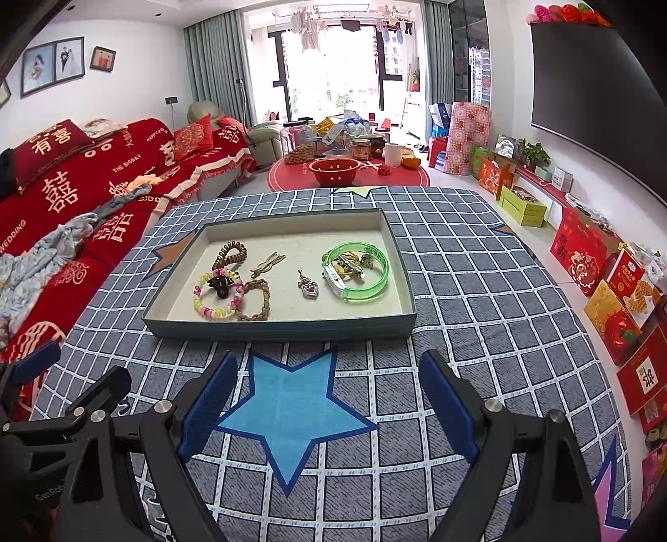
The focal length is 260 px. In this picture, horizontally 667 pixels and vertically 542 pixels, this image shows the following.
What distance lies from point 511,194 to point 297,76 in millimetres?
4110

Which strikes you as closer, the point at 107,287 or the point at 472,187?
the point at 107,287

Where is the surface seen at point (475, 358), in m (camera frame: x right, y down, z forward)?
(0.143, 0.070, 0.208)

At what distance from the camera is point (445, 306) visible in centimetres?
26.1

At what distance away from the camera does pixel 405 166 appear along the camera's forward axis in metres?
1.013

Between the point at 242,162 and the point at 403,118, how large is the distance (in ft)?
10.734

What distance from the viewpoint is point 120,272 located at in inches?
14.79

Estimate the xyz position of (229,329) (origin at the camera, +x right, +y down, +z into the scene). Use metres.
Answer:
(-0.093, 0.043, 0.231)

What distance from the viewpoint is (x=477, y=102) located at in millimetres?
1833

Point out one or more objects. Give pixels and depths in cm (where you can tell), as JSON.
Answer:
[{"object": "pastel bead bracelet", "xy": [217, 311]}, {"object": "braided brown bracelet", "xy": [254, 300]}, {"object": "shallow teal tray", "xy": [283, 327], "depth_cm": 22.5}, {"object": "green bangle", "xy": [357, 277]}, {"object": "brown coil hair tie", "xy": [230, 253]}, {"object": "silver heart pendant", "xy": [307, 287], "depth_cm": 29.1}]

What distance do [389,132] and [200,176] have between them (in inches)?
48.04

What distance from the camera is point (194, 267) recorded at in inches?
13.89

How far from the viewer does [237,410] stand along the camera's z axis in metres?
0.193

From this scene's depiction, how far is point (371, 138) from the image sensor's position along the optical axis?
3.736 ft

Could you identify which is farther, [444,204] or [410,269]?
[444,204]

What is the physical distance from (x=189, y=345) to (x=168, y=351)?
0.097ft

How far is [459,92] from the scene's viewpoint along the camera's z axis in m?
2.174

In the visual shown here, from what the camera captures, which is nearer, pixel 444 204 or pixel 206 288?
pixel 206 288
